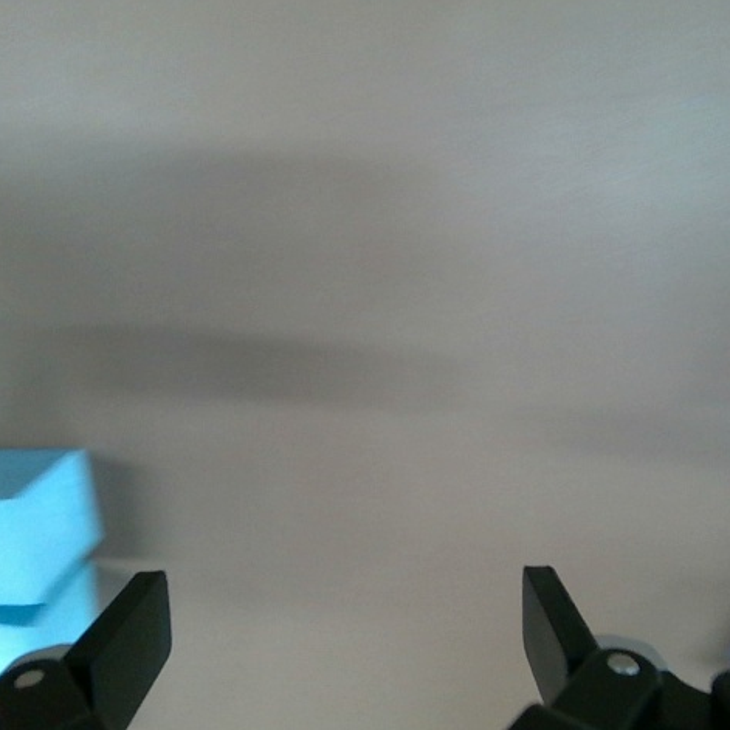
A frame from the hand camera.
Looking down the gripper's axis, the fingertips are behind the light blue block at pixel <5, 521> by 12.6cm.
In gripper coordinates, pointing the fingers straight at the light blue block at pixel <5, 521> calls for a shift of 17.5cm to the left and 3.4cm down.
